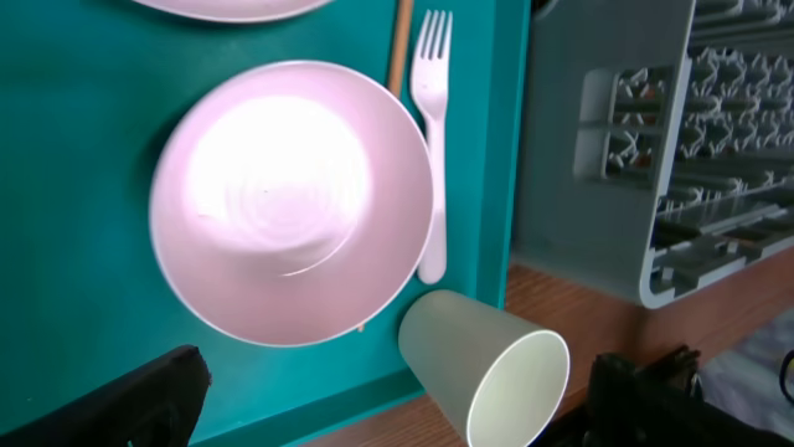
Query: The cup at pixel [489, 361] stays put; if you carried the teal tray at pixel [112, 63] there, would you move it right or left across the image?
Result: right
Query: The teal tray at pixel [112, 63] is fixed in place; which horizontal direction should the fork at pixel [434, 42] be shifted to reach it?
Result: left
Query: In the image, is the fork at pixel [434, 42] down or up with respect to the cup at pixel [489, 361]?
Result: up
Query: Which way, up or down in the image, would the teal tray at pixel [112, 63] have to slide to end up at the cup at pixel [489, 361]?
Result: down
